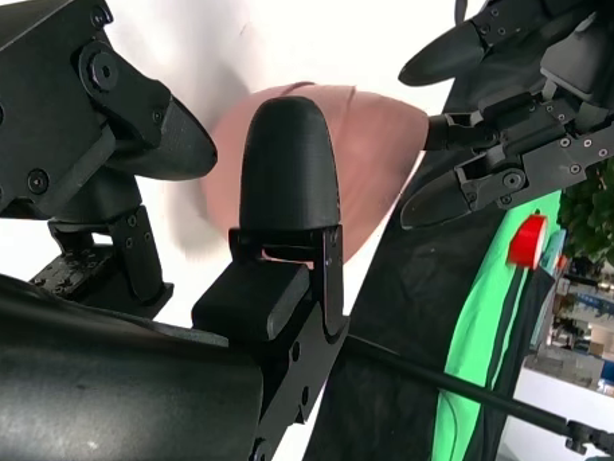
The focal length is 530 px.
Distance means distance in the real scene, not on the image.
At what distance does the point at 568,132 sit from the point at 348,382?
0.683 m

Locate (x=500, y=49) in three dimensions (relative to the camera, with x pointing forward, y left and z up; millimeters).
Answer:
(252, -89, 84)

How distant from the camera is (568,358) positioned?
7.557 meters

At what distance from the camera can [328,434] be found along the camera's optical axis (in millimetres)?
837

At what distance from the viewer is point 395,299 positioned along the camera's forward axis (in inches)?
34.70

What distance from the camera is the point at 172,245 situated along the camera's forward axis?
325 millimetres

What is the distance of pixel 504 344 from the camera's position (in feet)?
3.692

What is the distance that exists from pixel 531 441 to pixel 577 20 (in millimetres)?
1600

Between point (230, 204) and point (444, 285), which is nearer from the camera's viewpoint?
point (230, 204)

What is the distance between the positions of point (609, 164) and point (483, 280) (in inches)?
125.64

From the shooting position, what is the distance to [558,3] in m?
0.234

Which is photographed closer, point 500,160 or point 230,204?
point 500,160

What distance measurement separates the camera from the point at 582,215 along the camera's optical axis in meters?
3.492

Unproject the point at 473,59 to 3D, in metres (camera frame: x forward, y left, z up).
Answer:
(0.252, -0.077, 0.079)

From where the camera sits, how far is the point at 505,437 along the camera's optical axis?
1.567 metres

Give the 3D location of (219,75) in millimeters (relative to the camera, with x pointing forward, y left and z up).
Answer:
(333, 55, 97)

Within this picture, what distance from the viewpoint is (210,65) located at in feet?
1.061

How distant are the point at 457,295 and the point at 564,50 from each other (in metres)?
0.642

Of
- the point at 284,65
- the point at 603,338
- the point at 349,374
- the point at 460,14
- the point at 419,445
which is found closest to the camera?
the point at 284,65

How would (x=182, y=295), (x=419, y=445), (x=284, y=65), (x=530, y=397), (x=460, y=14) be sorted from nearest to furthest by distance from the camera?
(x=182, y=295) → (x=284, y=65) → (x=460, y=14) → (x=419, y=445) → (x=530, y=397)

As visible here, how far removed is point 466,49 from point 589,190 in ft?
12.178

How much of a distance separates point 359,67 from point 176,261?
279mm

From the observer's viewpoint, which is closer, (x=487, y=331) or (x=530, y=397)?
(x=487, y=331)
